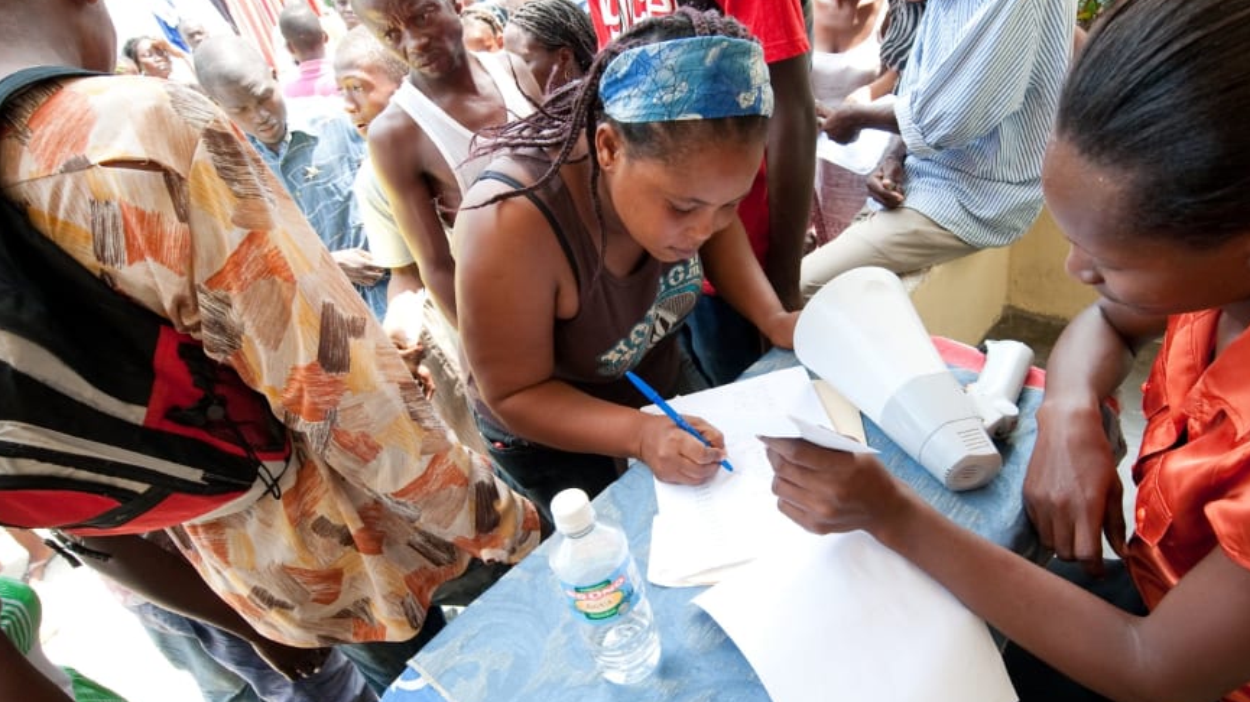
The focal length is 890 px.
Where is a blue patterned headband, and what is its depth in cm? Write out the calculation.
Pixel: (688, 81)
Edges: (598, 87), (766, 74)
Apparent size = √((766 - 598)² + (87 - 74)²) = 169 px
Physical size ≈ 17.4 cm
Distance from the camera = focal length × physical size / apparent size = 890 × 17.4 / 169 = 91.6 cm
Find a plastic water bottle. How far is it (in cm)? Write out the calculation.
Pixel: (603, 590)
Edges: (564, 490), (640, 681)
Apparent size = √((640 - 564)² + (681 - 490)²) = 206 px
Physical size ≈ 17.2 cm
Distance from the camera = focal length × physical size / apparent size = 890 × 17.2 / 206 = 74.3 cm
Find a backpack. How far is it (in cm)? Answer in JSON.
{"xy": [39, 364], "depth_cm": 68.8}
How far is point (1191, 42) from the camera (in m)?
0.609
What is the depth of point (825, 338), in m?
0.981
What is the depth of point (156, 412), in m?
0.766
